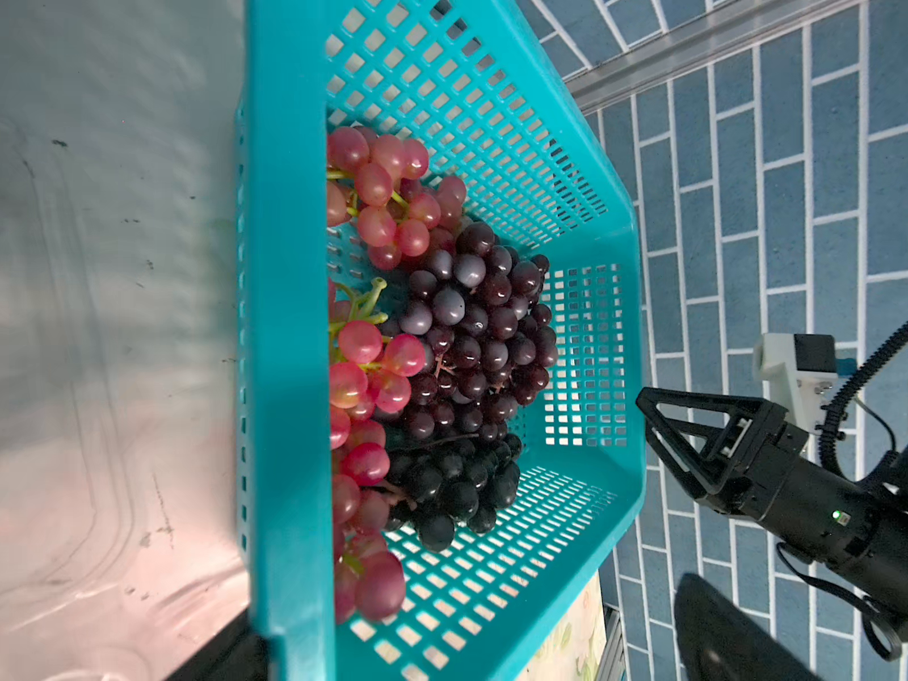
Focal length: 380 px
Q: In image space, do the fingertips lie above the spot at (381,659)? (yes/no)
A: Yes
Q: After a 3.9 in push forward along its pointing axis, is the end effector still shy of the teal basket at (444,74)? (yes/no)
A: Yes
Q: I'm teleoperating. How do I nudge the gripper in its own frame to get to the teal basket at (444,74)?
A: Left by 0.021 m, up by 0.121 m and forward by 0.157 m
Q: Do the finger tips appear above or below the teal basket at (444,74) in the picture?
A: Below
